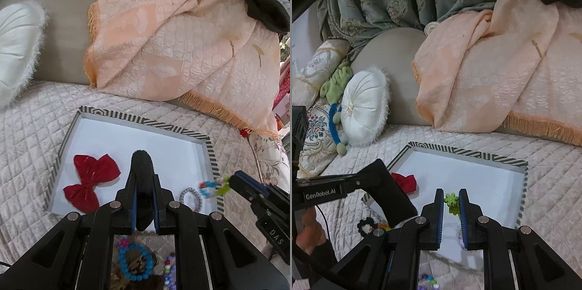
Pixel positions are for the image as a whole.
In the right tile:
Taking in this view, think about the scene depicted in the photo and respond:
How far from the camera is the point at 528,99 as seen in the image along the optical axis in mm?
272

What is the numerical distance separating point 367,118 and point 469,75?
41.8 cm

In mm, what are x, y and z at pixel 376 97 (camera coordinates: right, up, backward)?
(-248, 196, -502)

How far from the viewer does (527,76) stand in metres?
0.244

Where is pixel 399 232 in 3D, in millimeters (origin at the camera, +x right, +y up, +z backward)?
(-23, -50, -66)

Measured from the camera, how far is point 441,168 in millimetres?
339

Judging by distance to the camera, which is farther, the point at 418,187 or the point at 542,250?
the point at 418,187

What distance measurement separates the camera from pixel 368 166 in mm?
181

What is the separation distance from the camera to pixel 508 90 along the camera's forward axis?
0.285 metres

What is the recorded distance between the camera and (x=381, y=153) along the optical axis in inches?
19.36

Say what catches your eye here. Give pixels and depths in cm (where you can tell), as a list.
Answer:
- red bow (405, 181): 30.3 cm
- white round cushion (364, 107): 50.4 cm
- colourful green-flowered bracelet (451, 200)
- black scrunchie (364, 222): 25.9 cm

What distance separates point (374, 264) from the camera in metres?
0.038

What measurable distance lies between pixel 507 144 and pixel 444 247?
0.301 m

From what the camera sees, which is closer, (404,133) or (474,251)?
(474,251)

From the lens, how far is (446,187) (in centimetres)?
28.9

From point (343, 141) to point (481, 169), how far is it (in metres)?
0.737

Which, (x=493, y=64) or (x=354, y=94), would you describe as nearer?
(x=493, y=64)

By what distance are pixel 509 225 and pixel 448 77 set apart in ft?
1.293
